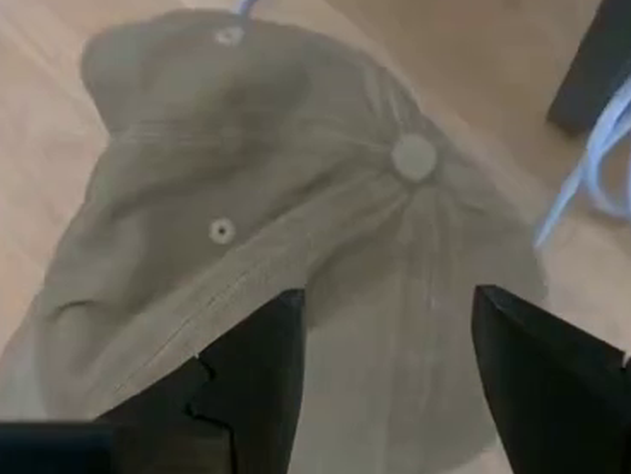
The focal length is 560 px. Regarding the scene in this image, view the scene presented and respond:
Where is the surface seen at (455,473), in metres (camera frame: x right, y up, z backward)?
(0.052, -0.088, -0.207)

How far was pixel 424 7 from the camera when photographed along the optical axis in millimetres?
243

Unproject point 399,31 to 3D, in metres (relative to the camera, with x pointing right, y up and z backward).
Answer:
(0.038, 0.092, -0.243)

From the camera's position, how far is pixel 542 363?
76mm

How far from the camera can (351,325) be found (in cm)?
16.1

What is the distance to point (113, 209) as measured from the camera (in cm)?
17.1

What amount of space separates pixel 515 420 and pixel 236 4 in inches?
9.19

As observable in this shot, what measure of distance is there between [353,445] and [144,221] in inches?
3.56

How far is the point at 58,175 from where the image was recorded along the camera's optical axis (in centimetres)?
26.1

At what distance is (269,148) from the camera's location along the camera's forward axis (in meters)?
0.17

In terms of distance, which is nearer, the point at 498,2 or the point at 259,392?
the point at 259,392

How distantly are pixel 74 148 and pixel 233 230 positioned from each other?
0.440ft

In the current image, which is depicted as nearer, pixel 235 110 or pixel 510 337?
pixel 510 337

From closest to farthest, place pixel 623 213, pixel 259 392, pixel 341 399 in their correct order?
pixel 259 392 < pixel 341 399 < pixel 623 213

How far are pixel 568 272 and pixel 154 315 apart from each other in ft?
0.50

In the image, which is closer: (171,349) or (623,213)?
(171,349)

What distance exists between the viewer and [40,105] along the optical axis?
27.2 centimetres

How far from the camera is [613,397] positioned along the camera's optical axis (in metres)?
0.06

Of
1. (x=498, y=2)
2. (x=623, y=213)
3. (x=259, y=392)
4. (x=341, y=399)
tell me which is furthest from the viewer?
(x=498, y=2)

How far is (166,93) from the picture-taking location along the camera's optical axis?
17.6cm

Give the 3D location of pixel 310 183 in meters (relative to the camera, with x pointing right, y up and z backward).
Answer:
(-0.001, 0.016, -0.171)

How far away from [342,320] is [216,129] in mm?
71

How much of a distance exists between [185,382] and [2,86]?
0.885ft
